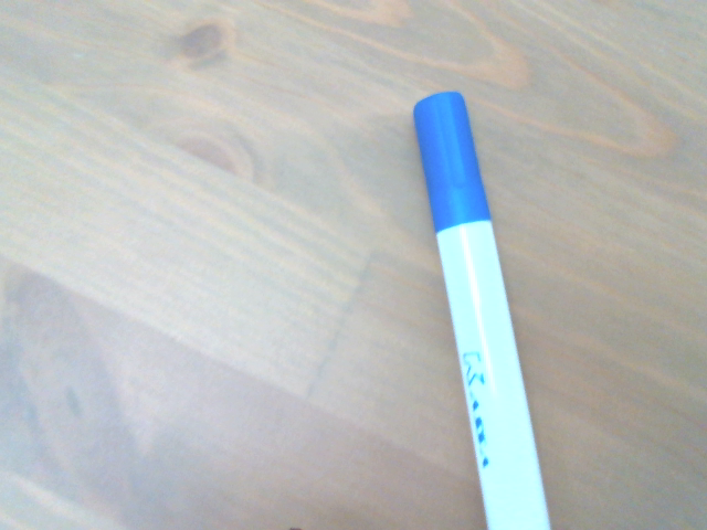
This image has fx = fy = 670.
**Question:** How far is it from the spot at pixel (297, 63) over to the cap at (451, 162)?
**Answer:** around 5 cm

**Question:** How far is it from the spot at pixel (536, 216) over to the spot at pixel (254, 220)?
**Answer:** around 8 cm

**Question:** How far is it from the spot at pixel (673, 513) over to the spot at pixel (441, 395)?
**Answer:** around 7 cm

